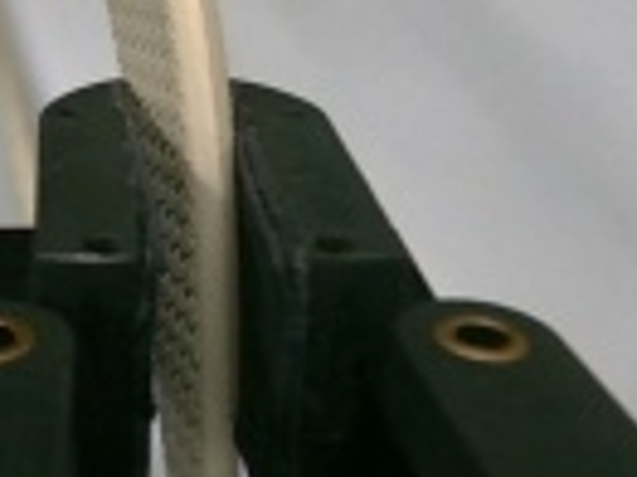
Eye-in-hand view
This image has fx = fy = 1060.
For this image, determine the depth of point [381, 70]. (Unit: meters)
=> 0.259 m.
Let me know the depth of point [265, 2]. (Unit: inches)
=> 10.7 in.
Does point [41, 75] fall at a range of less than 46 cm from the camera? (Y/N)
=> Y.
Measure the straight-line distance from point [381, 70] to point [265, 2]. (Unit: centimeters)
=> 3.8 cm.
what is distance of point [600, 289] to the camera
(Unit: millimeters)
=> 227 mm.
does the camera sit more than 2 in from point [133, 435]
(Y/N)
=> Y.
